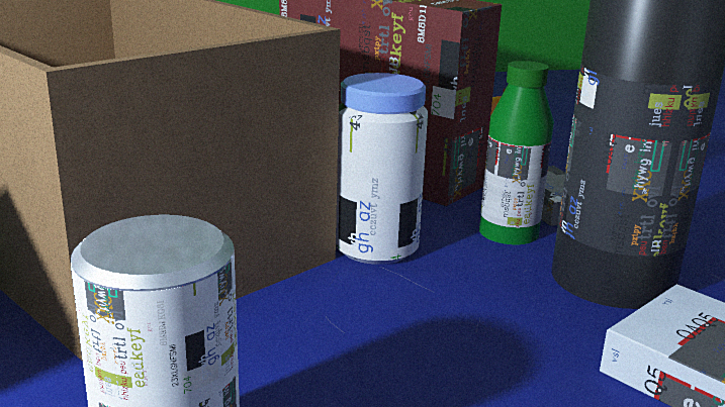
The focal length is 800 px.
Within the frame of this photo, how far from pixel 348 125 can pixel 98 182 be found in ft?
0.60

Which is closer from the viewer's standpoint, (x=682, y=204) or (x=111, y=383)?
(x=111, y=383)

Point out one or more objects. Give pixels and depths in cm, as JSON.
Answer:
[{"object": "can", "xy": [163, 336], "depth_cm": 31.7}, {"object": "bottle", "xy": [518, 157], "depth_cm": 60.3}, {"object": "box", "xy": [697, 354], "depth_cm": 43.8}]

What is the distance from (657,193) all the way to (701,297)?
0.231ft

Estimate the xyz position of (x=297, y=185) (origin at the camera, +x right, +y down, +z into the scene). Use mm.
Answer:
(-44, -12, 547)

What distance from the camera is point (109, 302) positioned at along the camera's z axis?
1.019 ft

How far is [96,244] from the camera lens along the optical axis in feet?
1.09

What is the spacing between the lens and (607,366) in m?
0.47

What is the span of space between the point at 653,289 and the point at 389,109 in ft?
0.71

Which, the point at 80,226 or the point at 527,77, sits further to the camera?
the point at 527,77

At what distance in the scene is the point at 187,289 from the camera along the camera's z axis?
314 millimetres

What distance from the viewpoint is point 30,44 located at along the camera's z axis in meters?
0.69

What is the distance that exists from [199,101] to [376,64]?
262 millimetres

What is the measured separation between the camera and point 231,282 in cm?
33.7

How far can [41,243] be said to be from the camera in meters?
0.46

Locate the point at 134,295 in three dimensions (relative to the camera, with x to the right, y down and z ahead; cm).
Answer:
(-8.7, 3.5, 30.8)

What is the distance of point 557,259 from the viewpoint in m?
0.57
